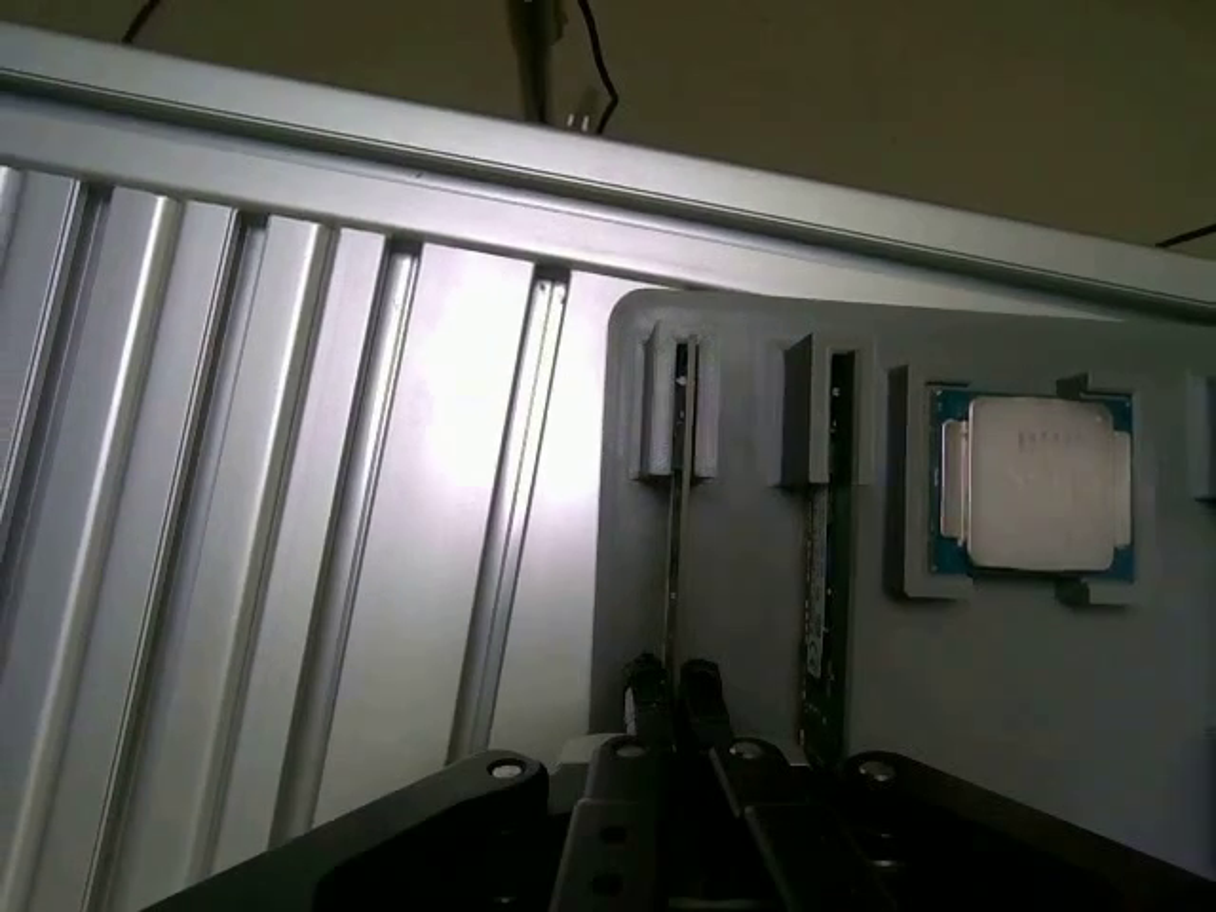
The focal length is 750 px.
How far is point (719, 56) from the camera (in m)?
1.134
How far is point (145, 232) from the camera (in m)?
0.195
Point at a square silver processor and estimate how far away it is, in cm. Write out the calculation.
Position in the image: (1036, 470)
Edges: (941, 483), (1129, 483)
Span in the image = 1129 - 941 = 188 px
Real span: about 5.0 cm
Distance = focal length * real span / span in the image = 750 * 5.0 / 188 = 19.9 cm
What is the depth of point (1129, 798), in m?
0.195
